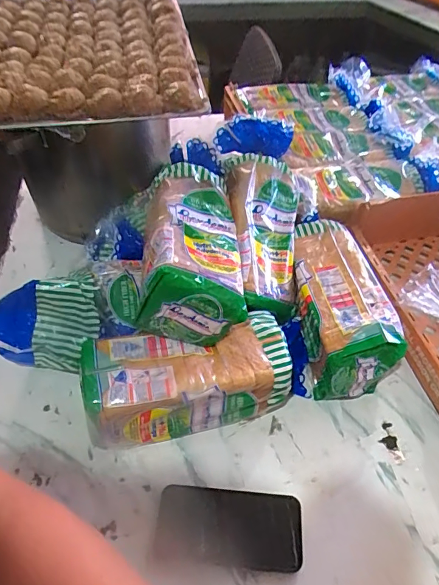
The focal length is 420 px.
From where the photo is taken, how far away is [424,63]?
3.811 ft

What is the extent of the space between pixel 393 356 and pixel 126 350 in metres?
0.356

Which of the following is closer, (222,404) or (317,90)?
(222,404)

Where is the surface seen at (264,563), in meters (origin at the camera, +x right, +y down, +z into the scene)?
(0.051, 0.307, 0.481)

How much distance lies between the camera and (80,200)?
802 mm

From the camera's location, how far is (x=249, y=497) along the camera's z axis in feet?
1.692

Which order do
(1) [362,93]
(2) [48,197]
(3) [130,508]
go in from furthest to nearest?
(1) [362,93] → (2) [48,197] → (3) [130,508]

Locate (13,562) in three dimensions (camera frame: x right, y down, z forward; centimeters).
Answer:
(-12.1, 15.8, 24.8)

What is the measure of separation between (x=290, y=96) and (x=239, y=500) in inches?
35.34

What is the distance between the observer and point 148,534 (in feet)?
1.649

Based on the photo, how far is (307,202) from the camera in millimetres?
731

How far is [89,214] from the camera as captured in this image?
835 millimetres

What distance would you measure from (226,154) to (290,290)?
289 millimetres

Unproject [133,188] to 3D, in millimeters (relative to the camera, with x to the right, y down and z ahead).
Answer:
(-155, -187, 765)

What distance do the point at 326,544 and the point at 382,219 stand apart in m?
0.537

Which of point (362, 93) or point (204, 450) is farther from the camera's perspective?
point (362, 93)

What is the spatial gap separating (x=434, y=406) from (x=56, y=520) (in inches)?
20.53

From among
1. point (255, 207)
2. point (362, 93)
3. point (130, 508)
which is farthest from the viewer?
point (362, 93)

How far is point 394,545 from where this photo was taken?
1.637 feet

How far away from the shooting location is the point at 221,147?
29.16 inches

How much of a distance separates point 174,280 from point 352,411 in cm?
32.4

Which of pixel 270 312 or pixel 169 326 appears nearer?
pixel 169 326

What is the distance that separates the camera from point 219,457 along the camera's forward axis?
21.94 inches
